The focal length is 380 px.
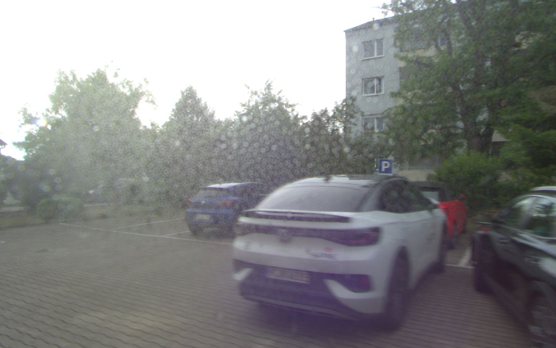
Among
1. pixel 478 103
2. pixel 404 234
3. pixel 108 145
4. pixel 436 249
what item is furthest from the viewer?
pixel 108 145

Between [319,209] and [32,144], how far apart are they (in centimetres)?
1531

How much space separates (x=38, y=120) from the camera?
49.8ft

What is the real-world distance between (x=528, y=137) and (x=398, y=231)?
8338 millimetres

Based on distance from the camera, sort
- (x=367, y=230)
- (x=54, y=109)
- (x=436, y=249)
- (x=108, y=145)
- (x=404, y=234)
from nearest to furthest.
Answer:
(x=367, y=230)
(x=404, y=234)
(x=436, y=249)
(x=54, y=109)
(x=108, y=145)

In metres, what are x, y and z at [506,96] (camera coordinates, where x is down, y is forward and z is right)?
(-2.91, 15.15, 8.98)

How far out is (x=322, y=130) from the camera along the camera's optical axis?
14.3 meters

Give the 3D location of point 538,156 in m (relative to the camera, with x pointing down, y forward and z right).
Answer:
(-0.45, 10.37, 7.01)

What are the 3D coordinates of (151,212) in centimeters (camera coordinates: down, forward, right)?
(159, 1659, -548)

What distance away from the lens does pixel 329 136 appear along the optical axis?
14.4 m

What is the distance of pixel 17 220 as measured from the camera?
1293cm

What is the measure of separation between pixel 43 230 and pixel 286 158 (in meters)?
16.4

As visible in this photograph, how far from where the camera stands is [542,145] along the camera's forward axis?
33.0ft

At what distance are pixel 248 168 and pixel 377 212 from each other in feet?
72.3

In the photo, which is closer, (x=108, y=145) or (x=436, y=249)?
(x=436, y=249)

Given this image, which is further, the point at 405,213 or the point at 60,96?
the point at 60,96

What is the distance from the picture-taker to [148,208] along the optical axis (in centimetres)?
1744

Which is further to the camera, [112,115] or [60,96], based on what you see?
[112,115]

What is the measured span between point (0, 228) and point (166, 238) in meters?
5.76

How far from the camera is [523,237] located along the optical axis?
145 inches

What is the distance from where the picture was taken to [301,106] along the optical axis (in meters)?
31.6

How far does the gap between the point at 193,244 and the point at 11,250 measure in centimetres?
411

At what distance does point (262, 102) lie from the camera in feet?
89.1
